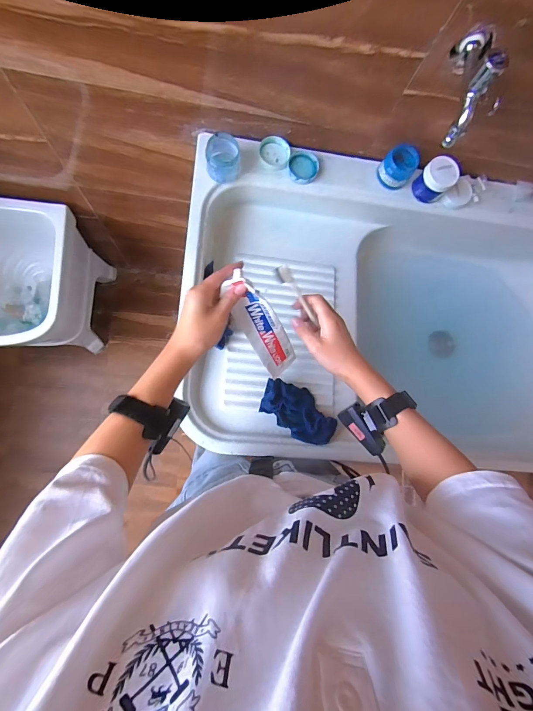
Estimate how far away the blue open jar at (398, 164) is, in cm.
62.6
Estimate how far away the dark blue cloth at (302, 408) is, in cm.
58.8
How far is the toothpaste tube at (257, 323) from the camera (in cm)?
49.4
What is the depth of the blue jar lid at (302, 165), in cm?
62.6
